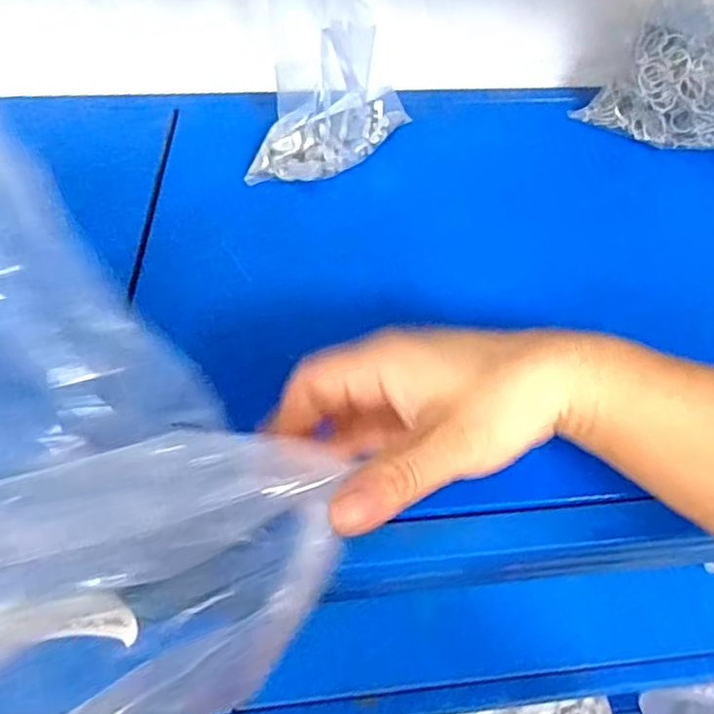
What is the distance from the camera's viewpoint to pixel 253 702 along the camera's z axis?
0.71m

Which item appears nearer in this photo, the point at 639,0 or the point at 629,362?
the point at 629,362

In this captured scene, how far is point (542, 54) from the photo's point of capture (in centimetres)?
54.3

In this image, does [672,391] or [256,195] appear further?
[256,195]

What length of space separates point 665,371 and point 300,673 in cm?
58.9

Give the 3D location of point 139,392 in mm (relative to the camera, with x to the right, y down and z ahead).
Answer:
(-89, 13, 296)

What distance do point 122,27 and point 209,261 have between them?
218 mm

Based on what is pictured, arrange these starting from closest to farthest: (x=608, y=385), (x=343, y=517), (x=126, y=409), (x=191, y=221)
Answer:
(x=343, y=517)
(x=608, y=385)
(x=126, y=409)
(x=191, y=221)

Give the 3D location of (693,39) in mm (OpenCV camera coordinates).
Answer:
(252, -238, 456)

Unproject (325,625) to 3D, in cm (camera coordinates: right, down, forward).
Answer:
(-2.9, 27.5, 74.9)

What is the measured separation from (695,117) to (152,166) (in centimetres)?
41.2

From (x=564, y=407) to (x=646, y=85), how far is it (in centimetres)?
34.2

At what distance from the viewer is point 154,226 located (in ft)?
1.55

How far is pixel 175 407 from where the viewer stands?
11.68 inches

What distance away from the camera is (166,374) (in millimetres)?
306

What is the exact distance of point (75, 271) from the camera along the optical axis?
1.031ft

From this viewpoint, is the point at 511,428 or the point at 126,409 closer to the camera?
the point at 511,428

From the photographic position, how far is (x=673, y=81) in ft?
1.52

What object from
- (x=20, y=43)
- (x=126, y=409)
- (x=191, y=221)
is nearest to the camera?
(x=126, y=409)

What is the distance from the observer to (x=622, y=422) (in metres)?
0.27

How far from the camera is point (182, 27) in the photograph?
520 mm

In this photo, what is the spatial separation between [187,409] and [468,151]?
0.33 m

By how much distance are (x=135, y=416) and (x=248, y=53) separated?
1.196ft
